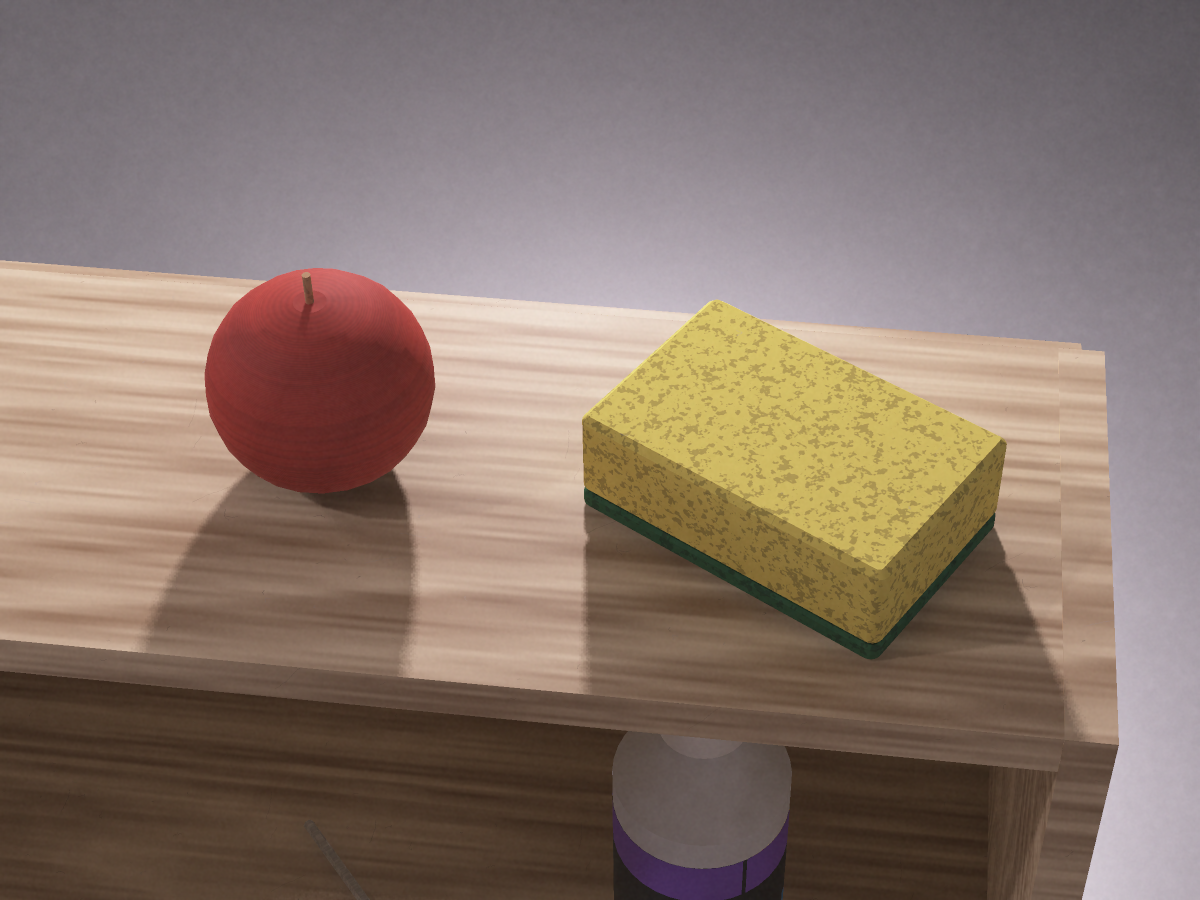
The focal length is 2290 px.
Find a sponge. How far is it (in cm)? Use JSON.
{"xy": [793, 475], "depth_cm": 64.5}
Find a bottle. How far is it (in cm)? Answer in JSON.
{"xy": [699, 818], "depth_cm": 73.9}
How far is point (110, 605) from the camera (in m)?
0.662
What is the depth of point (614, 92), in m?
1.551
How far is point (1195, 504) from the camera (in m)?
1.273
